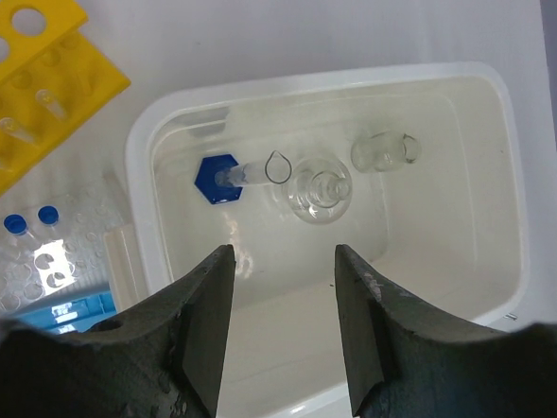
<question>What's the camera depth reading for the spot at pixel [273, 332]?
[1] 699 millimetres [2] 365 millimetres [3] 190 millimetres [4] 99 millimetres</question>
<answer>2</answer>
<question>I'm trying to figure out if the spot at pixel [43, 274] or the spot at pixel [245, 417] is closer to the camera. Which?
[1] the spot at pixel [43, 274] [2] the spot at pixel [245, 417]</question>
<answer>2</answer>
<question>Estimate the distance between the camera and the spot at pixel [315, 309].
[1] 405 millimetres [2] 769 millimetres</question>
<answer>1</answer>
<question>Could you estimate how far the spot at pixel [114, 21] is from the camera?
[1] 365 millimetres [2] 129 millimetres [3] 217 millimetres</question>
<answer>1</answer>
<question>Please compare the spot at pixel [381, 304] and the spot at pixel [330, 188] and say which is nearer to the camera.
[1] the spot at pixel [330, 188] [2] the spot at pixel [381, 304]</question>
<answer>2</answer>
